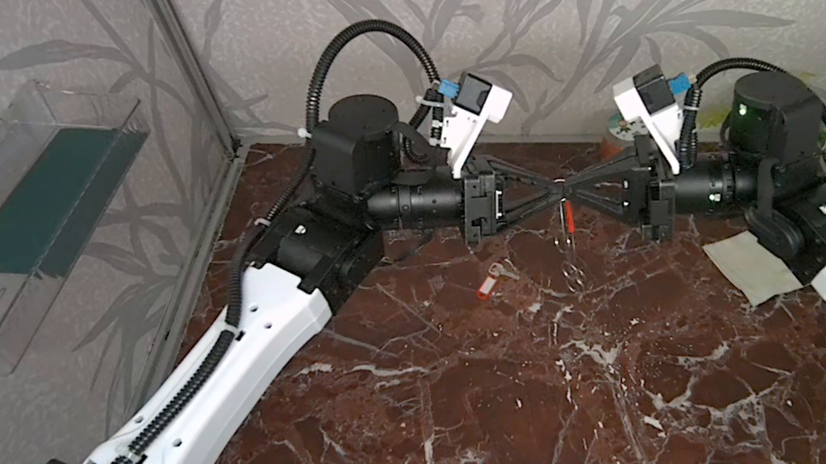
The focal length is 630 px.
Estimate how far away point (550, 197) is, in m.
0.599
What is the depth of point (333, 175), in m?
0.511
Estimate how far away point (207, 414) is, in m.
0.427
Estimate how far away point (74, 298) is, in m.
0.848
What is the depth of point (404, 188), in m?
0.559
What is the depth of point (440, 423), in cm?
88.7
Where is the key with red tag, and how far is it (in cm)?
(496, 271), 105.0 cm
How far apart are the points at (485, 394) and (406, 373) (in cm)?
12.1
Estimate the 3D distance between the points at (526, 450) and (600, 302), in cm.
26.5
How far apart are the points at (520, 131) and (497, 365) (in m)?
0.512
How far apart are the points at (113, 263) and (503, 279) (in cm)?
59.0
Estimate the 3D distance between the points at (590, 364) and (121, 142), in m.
0.693
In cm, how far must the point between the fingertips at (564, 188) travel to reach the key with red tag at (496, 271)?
46.2
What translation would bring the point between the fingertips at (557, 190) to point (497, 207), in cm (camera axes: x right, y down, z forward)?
-5.8, 1.6, -2.4
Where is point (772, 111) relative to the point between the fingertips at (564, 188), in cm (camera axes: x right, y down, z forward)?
16.0, -6.2, -10.0
